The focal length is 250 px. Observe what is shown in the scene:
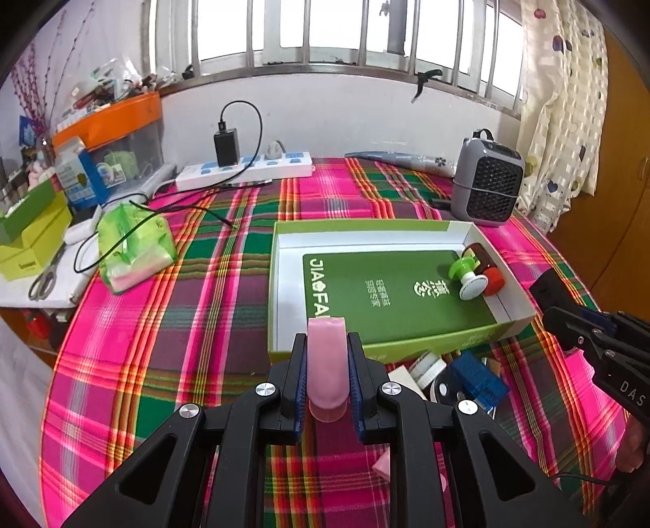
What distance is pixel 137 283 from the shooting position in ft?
0.734

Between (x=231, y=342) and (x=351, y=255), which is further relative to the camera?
(x=351, y=255)

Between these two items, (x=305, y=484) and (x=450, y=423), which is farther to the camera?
(x=305, y=484)

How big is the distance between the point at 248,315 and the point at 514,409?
0.250m

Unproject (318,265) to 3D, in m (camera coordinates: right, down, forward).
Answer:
(-0.005, -0.011, 0.253)

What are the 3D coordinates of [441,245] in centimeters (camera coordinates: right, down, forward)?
(14.6, -3.7, 28.4)

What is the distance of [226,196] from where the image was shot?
0.367 m

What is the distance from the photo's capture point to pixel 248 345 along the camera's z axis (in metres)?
0.189

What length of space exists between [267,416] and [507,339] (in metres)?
0.234

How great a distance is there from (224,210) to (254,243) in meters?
0.105

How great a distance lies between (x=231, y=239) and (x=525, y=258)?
1.341 feet

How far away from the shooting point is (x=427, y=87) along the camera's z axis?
487 millimetres

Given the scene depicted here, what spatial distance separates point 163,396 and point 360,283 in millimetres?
202

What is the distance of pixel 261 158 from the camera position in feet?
1.395

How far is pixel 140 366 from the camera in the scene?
0.537 feet

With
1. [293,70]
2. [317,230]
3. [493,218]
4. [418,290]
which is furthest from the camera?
[293,70]

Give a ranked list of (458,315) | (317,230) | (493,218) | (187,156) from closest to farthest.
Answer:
1. (458,315)
2. (317,230)
3. (493,218)
4. (187,156)

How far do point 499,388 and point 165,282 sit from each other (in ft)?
1.061

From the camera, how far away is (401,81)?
1.566 ft

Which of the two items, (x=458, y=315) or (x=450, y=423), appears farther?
(x=458, y=315)

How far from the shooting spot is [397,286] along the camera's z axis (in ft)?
0.772

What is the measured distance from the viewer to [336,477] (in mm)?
121

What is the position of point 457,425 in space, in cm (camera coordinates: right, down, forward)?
(3.9, 4.4, 5.6)
